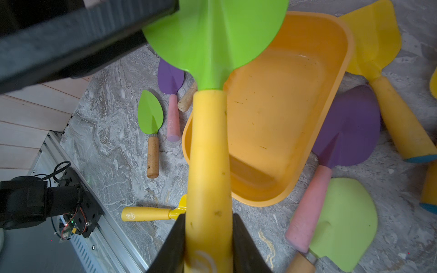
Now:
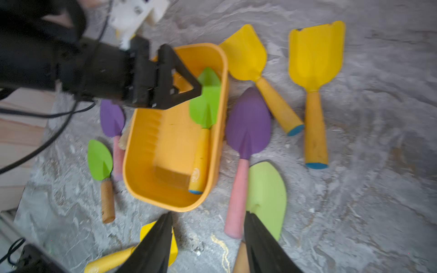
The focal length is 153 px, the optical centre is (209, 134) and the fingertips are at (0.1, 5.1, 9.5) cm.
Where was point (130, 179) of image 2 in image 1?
[187, 146]
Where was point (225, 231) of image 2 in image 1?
[287, 237]
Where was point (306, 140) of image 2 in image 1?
[431, 175]
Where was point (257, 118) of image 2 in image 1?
[362, 126]
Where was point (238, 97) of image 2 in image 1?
[340, 94]
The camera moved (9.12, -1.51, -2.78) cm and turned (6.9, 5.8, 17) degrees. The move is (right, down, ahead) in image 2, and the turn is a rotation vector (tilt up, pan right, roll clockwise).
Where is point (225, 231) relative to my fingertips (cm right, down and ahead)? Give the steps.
Match in image 1: (287, 237)
Lens distortion: small
With the camera's turn undone = (287, 237) rotated by (-6.9, -5.8, -17) degrees = (303, 232)
Shift in x = 303 - 225 = 78 px
Pixels from centre = 303 - 209 = 94 px
Depth = (focal length * move right - pixels from centre * move ahead) / shift = (153 * 9.12 - 94 * (-2.78)) / 78 = (1395.36 - (-261.32)) / 78 = 1656.68 / 78 = 21.2 cm
Right of the camera ≈ 2.3 cm
Down from the camera ≈ 12.5 cm
Offset = (right, down, depth) - fingertips = (2.3, 12.5, 21.2) - (0.1, 5.1, 9.5) = (2.2, 7.4, 11.7) cm
Is that point where the fingertips would close? no
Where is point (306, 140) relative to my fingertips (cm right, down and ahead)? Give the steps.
Match in image 1: (431, 175)
Lens distortion: small
With the camera's turn undone = (431, 175) rotated by (-6.9, -5.8, -17) degrees = (396, 130)
Shift in x = 396 - 306 = 90 px
Pixels from centre = 396 - 209 = 187 px
Depth = (focal length * move right - pixels from centre * move ahead) / shift = (153 * 9.12 - 187 * (-2.78)) / 90 = (1395.36 - (-519.86)) / 90 = 1915.22 / 90 = 21.3 cm
Right of the camera = (x - centre x) * depth / focal length = (306 - 209) * 21.3 / 153 = 13.5 cm
Down from the camera = (y - centre y) * depth / focal length = (140 - 134) * 21.3 / 153 = 0.8 cm
Offset = (right, down, depth) - fingertips = (13.5, 0.8, 21.3) - (0.1, 5.1, 9.5) = (13.4, -4.3, 11.8) cm
Is that point where the fingertips would close? no
